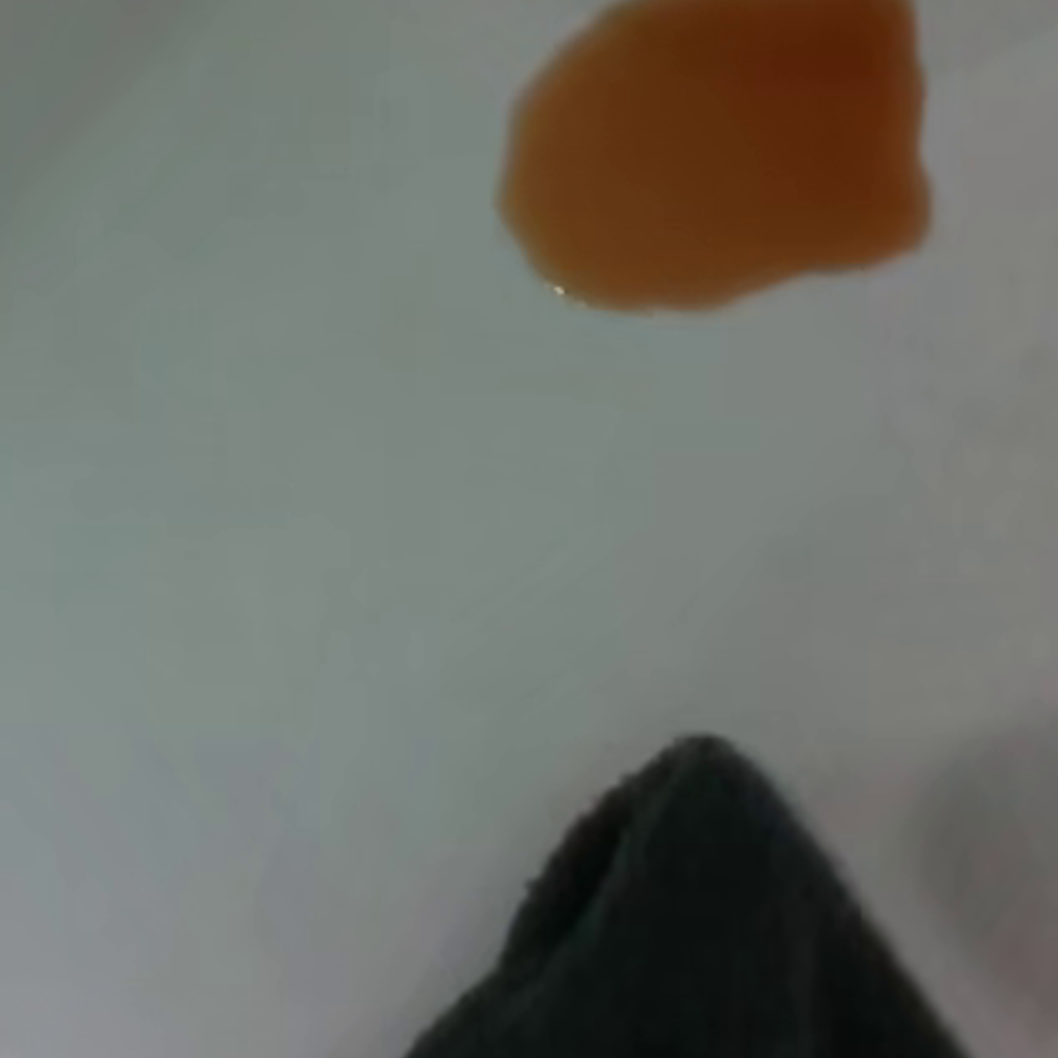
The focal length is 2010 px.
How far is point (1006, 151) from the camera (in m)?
0.227
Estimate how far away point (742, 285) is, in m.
0.226
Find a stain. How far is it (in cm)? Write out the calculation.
Position in the image: (719, 131)
Opposite edges: (505, 151), (922, 125)
Apparent size = sqrt((922 - 505)^2 + (151 - 125)^2) = 418 px
Physical size ≈ 4.6 cm
Distance from the camera = focal length * physical size / apparent size = 2010 * 4.6 / 418 = 22.1 cm
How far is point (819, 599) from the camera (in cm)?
21.6
